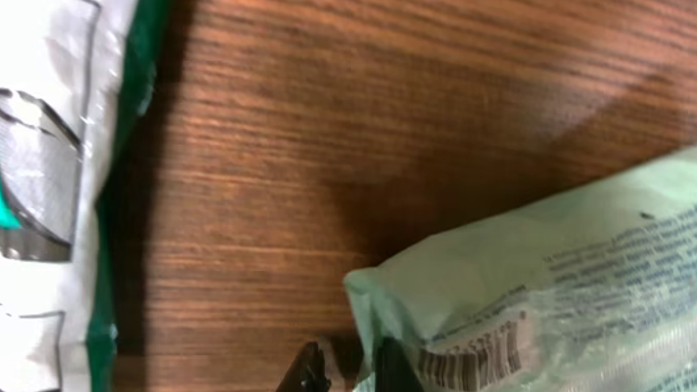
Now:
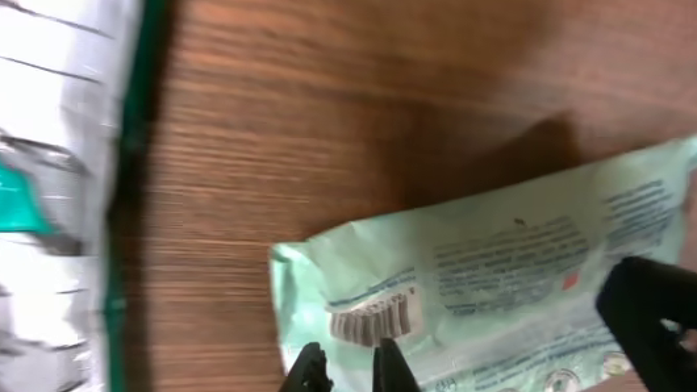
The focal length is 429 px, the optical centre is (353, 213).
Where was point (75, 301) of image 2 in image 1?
[47, 330]
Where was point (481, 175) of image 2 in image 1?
[570, 169]
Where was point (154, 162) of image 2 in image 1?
[166, 138]
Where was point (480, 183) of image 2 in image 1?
[568, 179]
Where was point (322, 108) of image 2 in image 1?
[386, 75]
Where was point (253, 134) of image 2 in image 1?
[297, 106]
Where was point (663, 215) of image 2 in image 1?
out of view
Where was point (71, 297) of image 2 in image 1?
[42, 324]
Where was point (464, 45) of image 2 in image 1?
[558, 4]
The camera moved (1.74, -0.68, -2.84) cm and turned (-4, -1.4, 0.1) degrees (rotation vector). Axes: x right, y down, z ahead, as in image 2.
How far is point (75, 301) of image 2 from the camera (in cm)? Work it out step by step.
Match in image 1: (47, 330)
Lens distortion: small
Corrected for the turn = (47, 330) rotated by (4, 1.4, -0.1) degrees = (67, 297)
Shift in x = 67 - 75 = -8 px, too small to triangulate
Estimated depth ≈ 10.1 cm
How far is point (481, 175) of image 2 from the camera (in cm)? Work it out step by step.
Match in image 1: (570, 169)
Lens distortion: small
Corrected for the turn = (570, 169) rotated by (4, 1.4, -0.1) degrees = (585, 137)
Shift in x = 585 - 481 = 104 px
Pixels from centre = 585 - 353 = 232 px
Depth = (focal length · move right - pixels from centre · move ahead) / shift = (429 · 1.74 - 232 · (-2.84)) / 104 = (746.46 - (-658.88)) / 104 = 1405.34 / 104 = 13.5 cm
